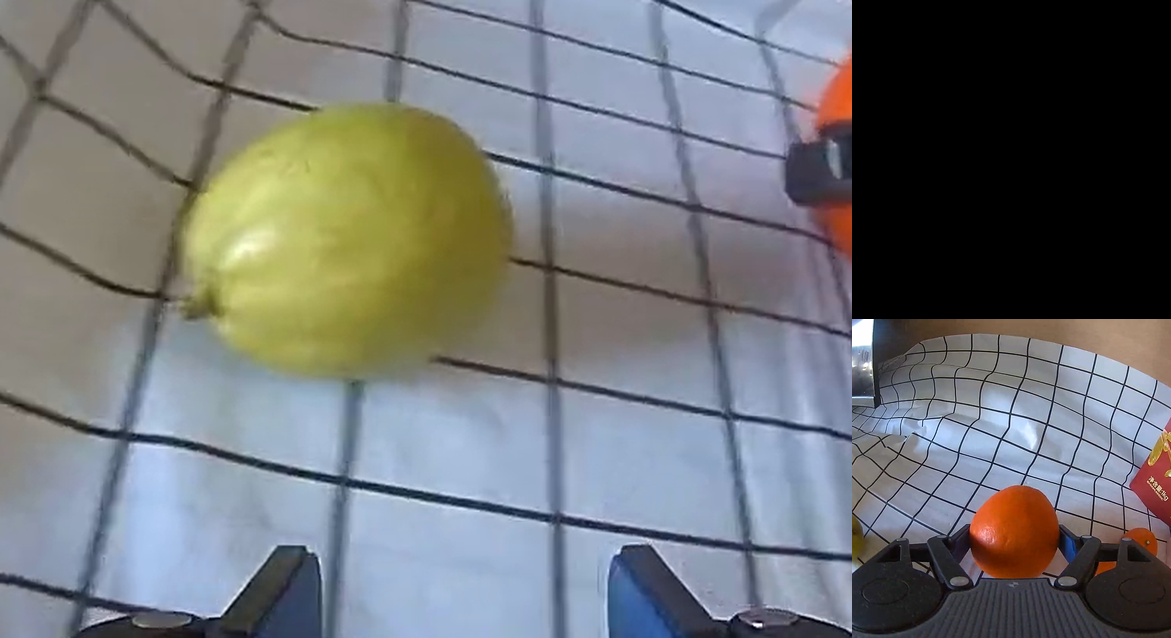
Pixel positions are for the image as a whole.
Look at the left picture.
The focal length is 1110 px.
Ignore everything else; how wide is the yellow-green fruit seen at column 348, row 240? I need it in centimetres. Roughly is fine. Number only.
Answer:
7
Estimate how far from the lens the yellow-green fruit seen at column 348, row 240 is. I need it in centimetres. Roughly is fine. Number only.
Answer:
21
